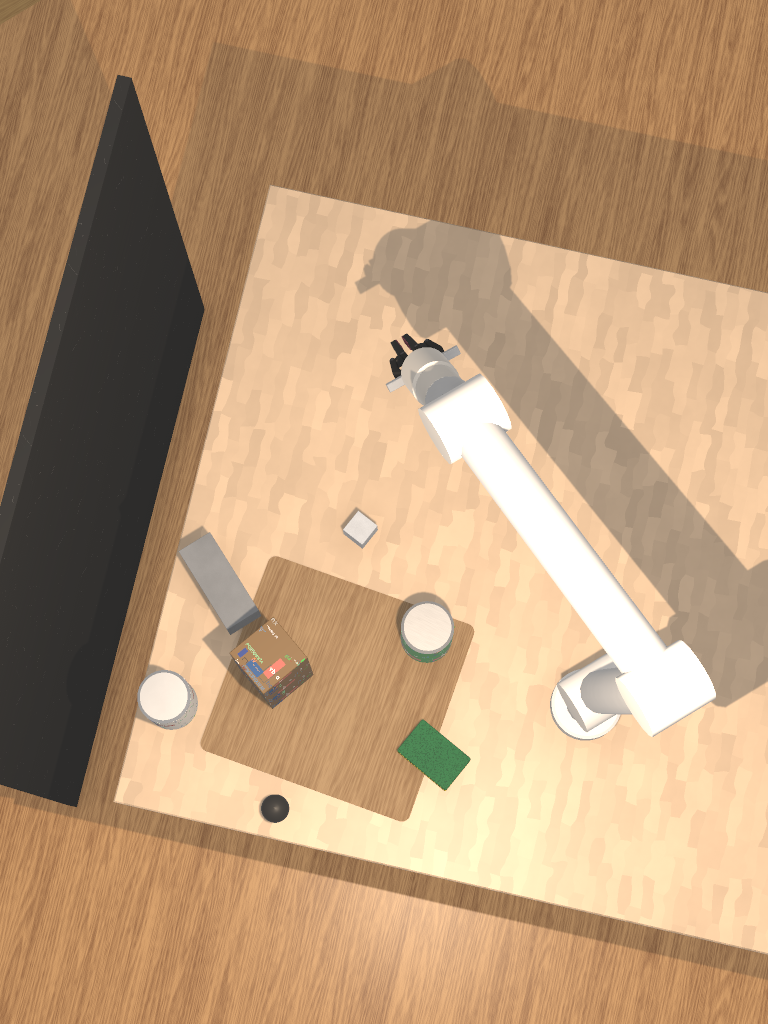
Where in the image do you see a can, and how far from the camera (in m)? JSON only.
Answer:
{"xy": [167, 699], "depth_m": 2.754}

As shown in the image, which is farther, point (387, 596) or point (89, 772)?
point (89, 772)

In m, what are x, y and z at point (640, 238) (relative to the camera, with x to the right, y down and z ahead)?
(0.493, -0.525, 3.841)

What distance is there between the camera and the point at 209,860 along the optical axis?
361.7 centimetres

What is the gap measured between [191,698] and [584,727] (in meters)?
0.55

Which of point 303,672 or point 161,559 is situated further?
point 161,559

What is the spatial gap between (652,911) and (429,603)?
1.756 ft

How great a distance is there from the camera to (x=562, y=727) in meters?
2.82

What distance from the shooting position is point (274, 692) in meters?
2.72

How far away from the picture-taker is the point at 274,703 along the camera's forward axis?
2820mm

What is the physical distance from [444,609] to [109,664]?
1.06 m

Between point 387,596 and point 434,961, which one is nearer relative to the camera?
point 387,596

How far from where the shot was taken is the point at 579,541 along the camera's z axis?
2250 mm

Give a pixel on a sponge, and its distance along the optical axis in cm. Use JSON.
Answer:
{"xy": [433, 755], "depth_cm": 281.8}

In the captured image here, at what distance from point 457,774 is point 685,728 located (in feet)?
1.10

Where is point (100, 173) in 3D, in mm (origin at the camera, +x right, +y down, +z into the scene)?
(-386, -461, 2723)

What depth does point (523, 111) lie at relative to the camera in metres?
3.89

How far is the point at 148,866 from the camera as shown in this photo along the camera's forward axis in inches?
142.35

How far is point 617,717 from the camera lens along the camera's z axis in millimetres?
2822
